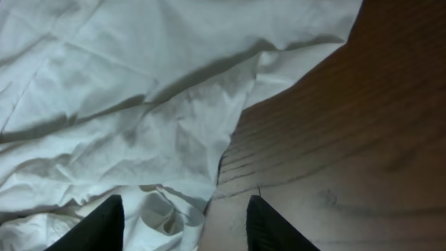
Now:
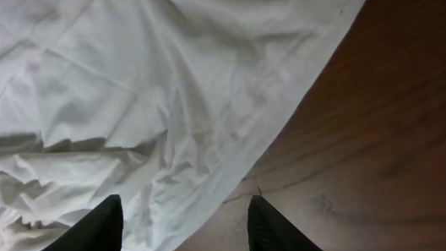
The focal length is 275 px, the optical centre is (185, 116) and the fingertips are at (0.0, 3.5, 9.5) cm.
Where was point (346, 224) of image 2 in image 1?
[351, 217]
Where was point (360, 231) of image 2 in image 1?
[364, 224]
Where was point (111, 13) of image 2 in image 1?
[129, 2]
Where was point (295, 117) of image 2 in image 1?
[301, 113]
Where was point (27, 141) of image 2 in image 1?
[50, 133]
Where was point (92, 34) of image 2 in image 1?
[111, 24]
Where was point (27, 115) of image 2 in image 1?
[50, 108]
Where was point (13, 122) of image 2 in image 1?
[36, 115]
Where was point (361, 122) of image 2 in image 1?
[366, 118]
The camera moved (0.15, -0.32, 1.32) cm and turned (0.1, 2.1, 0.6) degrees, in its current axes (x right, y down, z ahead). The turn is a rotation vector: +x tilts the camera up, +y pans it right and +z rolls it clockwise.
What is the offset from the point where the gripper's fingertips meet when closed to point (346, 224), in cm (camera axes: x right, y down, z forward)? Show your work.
Match in image 1: (351, 217)
Lens distortion: small
Corrected for the turn = (351, 217) rotated by (-0.1, -2.1, -0.6) degrees = (339, 214)
Disparity in y = 214 − 224 = -10 px
Pixels from centre = 214 − 116 = 98 px
Depth = (focal length × move down − pixels from centre × move ahead) ÷ disparity = (275 × (-0.32) − 98 × 1.32) ÷ (-10) = (-88 − 129.36) ÷ (-10) = -217.36 ÷ (-10) = 21.7 cm
Right of the camera = (x − centre x) × depth ÷ focal length = (346 − 185) × 21.7 ÷ 275 = 12.7 cm
Down from the camera = (y − centre y) × depth ÷ focal length = (224 − 116) × 21.7 ÷ 275 = 8.5 cm
From the fingertips = (right, down, depth) − fingertips = (12.7, 8.5, 21.7) − (0.0, 3.5, 9.5) = (12.7, 5.0, 12.2) cm
Between the fingers? no
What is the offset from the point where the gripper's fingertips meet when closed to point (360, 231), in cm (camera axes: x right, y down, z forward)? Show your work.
Match in image 1: (364, 224)
Lens distortion: small, but the shift is too small to rely on once the turn is undone
Estimated depth ≈ 20.9 cm
Right of the camera = (x − centre x) × depth ÷ focal length = (360 − 185) × 20.9 ÷ 275 = 13.3 cm
Down from the camera = (y − centre y) × depth ÷ focal length = (231 − 116) × 20.9 ÷ 275 = 8.7 cm
From the fingertips = (right, down, depth) − fingertips = (13.3, 8.7, 20.9) − (0.0, 3.5, 9.5) = (13.3, 5.2, 11.4) cm
Between the fingers? no
